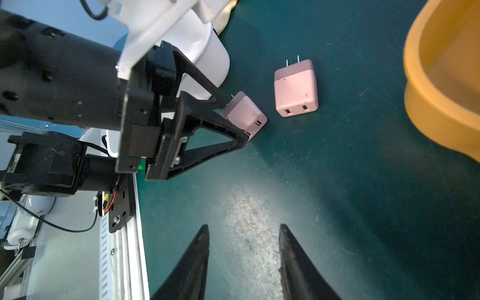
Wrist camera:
Query: How wide is the pink plug near column 295, row 81, for grasping purposes (cm)? Leave out the unit.
Result: 4.2
Query: What is the depth value of the pink plug near column 295, row 81 (cm)? Leave out the unit.
Result: 17.4
